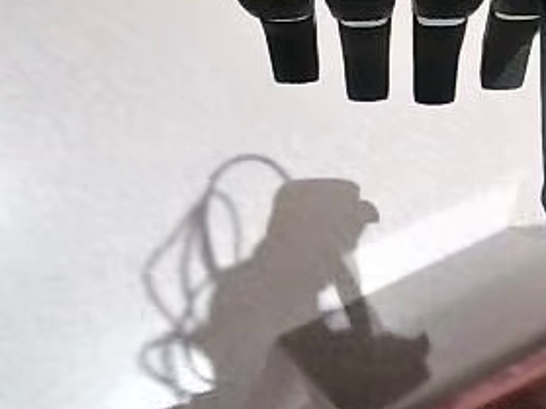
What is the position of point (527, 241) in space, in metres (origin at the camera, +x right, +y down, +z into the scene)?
(0.250, 0.039, 0.597)

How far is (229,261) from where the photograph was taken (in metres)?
0.59

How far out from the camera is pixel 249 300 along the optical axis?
58.3cm

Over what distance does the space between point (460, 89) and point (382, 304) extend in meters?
0.24

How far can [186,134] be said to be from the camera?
0.62 m

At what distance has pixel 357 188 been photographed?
0.61 meters

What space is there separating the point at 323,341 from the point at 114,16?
371 millimetres

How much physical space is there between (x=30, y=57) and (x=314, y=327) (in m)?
0.36

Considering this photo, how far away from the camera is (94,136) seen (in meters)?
0.62

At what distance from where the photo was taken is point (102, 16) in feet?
2.13

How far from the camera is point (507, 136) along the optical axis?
62.4 centimetres

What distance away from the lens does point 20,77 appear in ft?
2.08

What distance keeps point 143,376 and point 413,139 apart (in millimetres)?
319

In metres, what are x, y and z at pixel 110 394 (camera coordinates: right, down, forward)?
(-0.124, 0.150, 0.565)

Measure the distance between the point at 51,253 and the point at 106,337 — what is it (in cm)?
8.6

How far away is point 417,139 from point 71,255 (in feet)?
1.08

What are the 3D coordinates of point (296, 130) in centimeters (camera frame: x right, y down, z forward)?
(2.3, -7.3, 62.4)

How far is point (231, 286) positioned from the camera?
58.6cm
